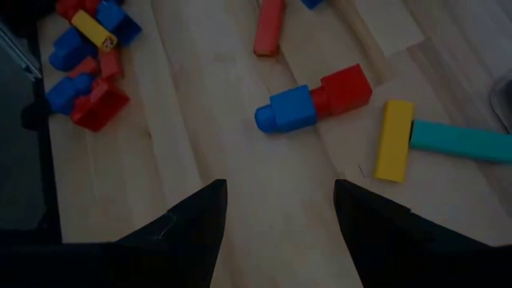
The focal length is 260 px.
**To put the red block @ <273, 20> where the blue block @ <484, 145> is, should it go right or left in the photo?**
Right.

**From the blue block @ <484, 145>, which vertical direction in the image leads to the red block @ <273, 20>? Say up or down.**
Up.

